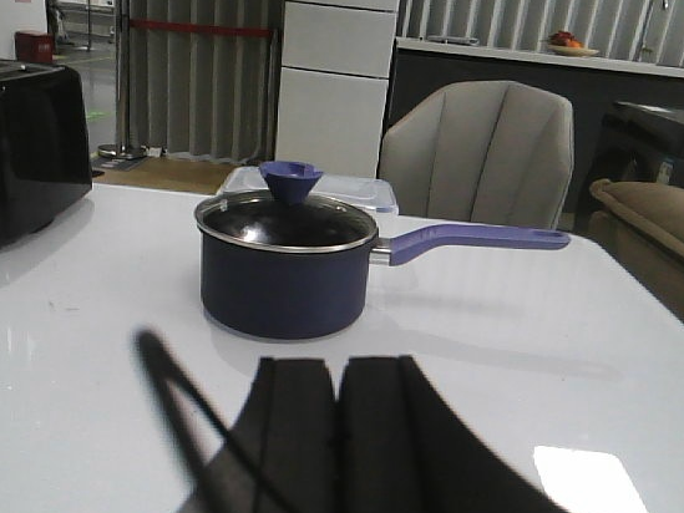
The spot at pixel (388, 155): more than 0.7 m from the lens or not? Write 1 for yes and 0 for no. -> 1
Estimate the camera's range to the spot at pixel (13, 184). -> 0.636 m
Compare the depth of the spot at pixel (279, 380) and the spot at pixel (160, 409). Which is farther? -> The spot at pixel (160, 409)
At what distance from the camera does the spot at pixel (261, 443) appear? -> 0.090 m
